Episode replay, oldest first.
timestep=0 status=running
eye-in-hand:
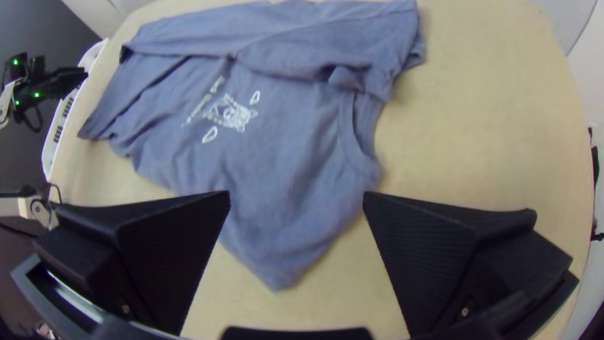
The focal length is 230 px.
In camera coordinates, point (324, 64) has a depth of 8.2 inches.
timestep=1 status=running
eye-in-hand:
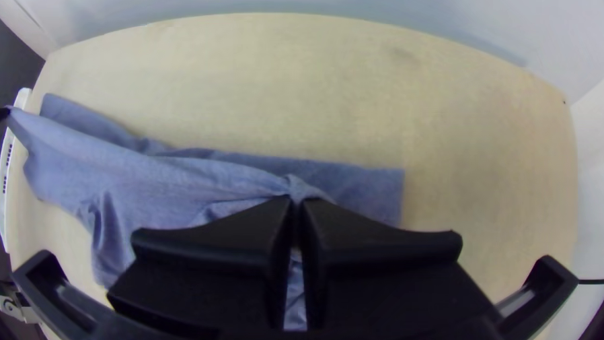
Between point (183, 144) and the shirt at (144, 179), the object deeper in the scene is point (183, 144).
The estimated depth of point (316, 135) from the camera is 7.0 inches.
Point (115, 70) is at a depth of 8.5 inches.
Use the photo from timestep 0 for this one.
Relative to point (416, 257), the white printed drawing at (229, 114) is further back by 7.3 inches.
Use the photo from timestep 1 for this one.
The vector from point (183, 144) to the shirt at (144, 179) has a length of 1.9 inches.
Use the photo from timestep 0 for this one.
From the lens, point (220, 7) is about 12.4 inches away.
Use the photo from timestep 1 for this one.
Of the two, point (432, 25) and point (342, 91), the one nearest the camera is point (342, 91).
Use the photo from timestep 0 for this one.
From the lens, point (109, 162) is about 12.2 inches away.
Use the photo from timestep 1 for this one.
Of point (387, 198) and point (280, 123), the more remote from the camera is point (280, 123).
